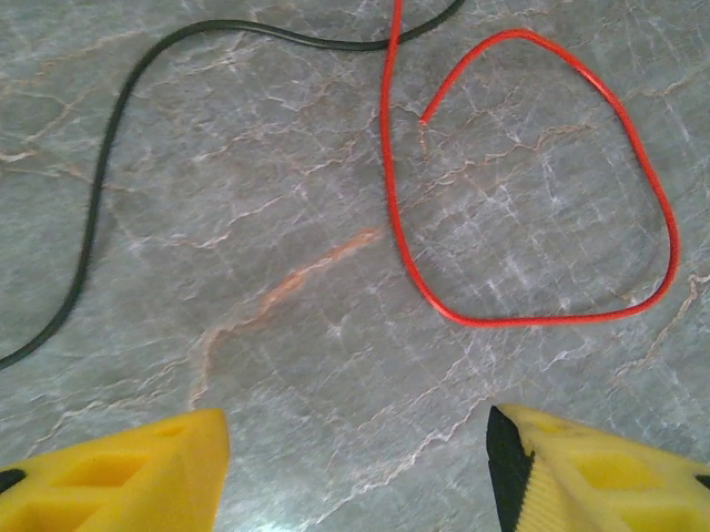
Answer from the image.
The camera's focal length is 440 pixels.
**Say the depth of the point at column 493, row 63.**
0.19 m

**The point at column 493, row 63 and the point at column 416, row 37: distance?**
0.04 m

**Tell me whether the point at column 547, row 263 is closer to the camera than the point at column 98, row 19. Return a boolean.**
false

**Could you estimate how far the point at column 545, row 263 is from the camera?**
0.19 m

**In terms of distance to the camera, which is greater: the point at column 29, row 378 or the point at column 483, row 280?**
the point at column 483, row 280

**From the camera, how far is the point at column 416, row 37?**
0.18 m

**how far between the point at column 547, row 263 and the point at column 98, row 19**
0.20 m

